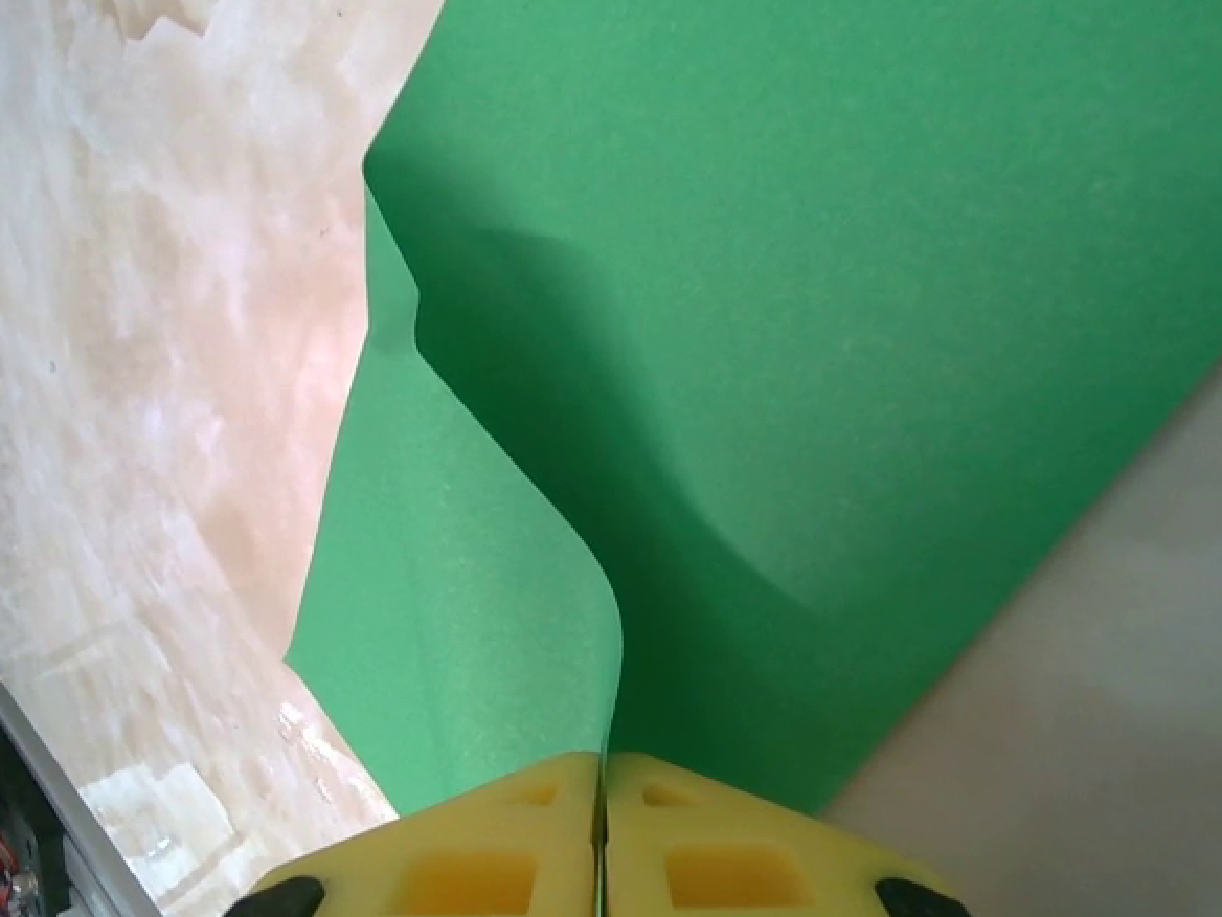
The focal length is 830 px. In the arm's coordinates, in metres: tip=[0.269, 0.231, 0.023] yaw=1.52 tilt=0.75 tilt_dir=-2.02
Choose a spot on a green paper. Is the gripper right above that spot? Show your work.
Green paper: pixel (819, 277)
Spot straight below the gripper: (666, 750)
Offset right in the image ≈ 0.019 m
Offset up in the image ≈ 0.057 m
Image right, in the arm's axes = (cos(yaw), sin(yaw)) = (cos(1.52), sin(1.52)) = (0.051, 0.999)
Image up, in the arm's axes = (-sin(yaw), cos(yaw)) = (-0.999, 0.051)
Move = offset right × image right + offset up × image up = 0.019 × (0.051, 0.999) + 0.057 × (-0.999, 0.051) = (-0.056, 0.022) m
Goal = tip + move = (0.269, 0.231) + (-0.056, 0.022) = (0.213, 0.253) m
Length of the move = √((-0.056)² + 0.022²) = 0.060 m
Lined up (within 0.02 m)? 0.060 ≥ 0.02, so no
